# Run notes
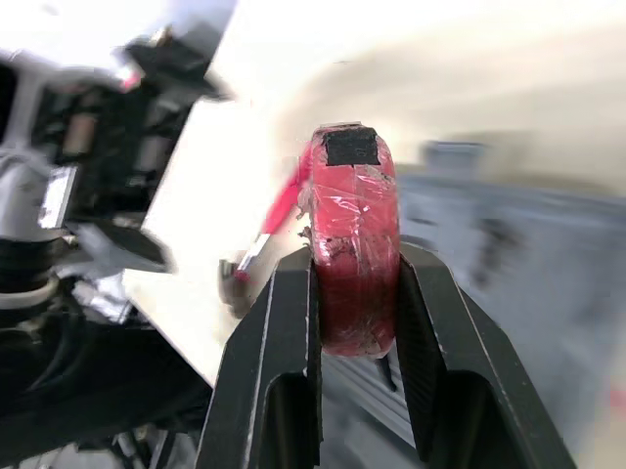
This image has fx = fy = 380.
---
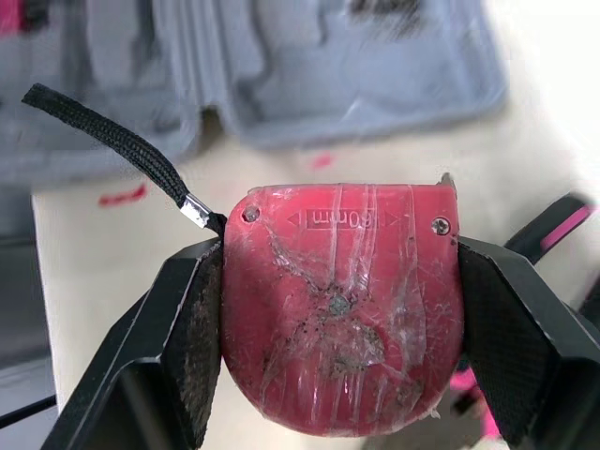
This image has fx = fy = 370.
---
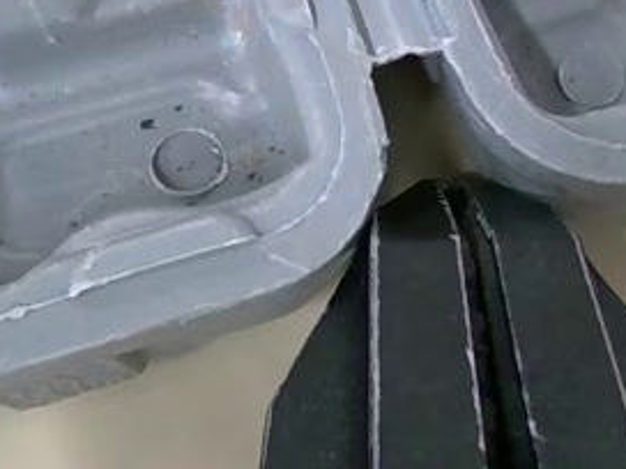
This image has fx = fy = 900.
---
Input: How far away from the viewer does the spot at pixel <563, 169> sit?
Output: Approx. 0.08m
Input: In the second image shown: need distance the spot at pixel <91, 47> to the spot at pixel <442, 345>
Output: Approx. 0.17m
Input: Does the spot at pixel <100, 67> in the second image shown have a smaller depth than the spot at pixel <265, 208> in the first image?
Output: Yes
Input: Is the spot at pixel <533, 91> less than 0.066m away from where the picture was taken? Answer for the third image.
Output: No
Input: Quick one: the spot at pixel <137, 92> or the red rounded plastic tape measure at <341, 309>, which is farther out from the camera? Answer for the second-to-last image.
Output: The spot at pixel <137, 92>
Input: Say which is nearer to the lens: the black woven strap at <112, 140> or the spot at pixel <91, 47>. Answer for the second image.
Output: The black woven strap at <112, 140>
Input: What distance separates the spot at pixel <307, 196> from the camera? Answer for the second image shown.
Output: Approx. 0.09m
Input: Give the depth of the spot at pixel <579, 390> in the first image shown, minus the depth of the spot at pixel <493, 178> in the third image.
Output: 0.05m
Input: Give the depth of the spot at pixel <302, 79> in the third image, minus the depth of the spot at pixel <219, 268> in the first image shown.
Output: -0.31m
